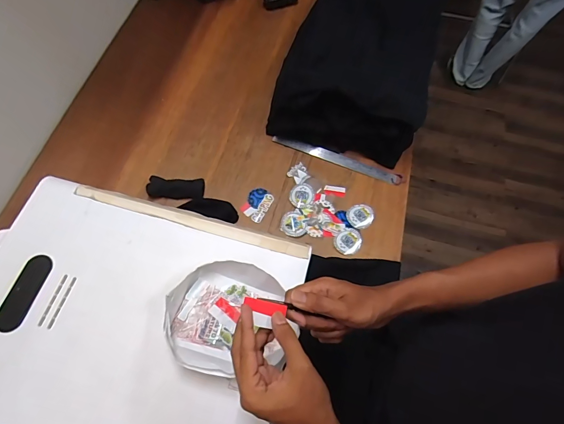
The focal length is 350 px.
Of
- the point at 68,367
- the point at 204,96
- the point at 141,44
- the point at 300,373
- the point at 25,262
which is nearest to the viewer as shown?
the point at 300,373

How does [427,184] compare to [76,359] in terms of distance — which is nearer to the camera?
[76,359]

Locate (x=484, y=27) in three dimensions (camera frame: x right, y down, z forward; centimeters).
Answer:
(109.1, -98.9, 185.5)

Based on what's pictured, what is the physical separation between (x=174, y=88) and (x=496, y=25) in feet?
6.03

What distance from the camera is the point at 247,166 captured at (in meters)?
0.87

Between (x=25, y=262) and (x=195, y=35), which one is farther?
(x=195, y=35)

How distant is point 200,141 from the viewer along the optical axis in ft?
2.92

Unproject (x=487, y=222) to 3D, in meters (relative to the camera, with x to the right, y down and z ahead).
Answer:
(1.043, 0.056, 1.719)

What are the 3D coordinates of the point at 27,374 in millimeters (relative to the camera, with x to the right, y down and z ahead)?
(-369, 236, 510)

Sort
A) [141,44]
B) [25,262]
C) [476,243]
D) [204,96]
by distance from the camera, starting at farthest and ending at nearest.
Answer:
[476,243]
[141,44]
[204,96]
[25,262]

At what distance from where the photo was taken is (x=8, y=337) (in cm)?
52.8

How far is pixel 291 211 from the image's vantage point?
0.81 m

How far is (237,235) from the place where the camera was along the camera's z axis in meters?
0.61

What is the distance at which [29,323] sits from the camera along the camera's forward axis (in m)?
0.54

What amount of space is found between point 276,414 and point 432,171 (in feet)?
5.64

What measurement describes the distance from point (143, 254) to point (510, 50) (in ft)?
6.86

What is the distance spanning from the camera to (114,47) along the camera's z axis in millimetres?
1050

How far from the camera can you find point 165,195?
0.82 m

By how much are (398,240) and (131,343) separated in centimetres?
58.4

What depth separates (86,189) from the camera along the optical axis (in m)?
0.63

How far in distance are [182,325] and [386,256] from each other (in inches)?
18.40

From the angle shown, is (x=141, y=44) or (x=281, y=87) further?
(x=141, y=44)

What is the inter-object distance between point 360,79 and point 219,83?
42.4 centimetres
